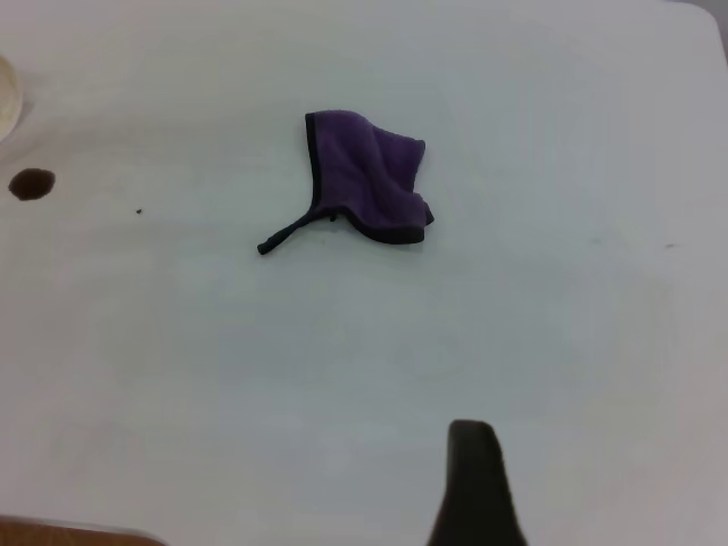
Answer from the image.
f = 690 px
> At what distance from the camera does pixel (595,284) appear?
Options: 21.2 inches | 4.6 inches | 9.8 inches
21.2 inches
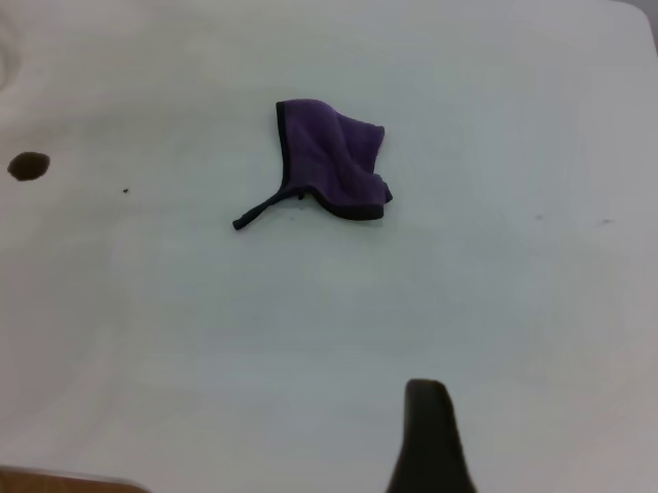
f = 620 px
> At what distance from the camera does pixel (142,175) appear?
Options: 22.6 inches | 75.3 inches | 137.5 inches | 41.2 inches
22.6 inches
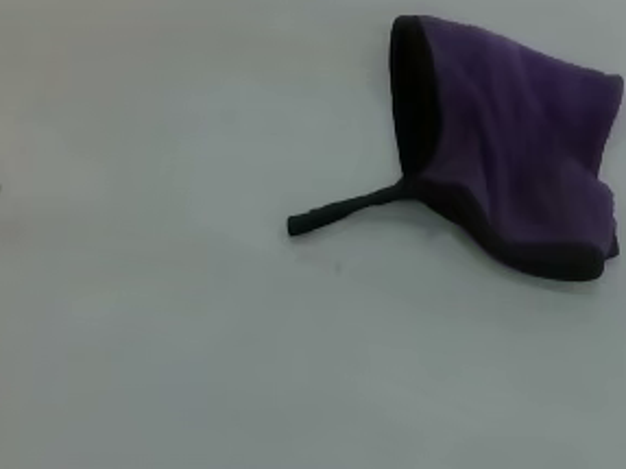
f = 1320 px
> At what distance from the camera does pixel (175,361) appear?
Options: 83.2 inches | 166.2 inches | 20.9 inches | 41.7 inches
20.9 inches
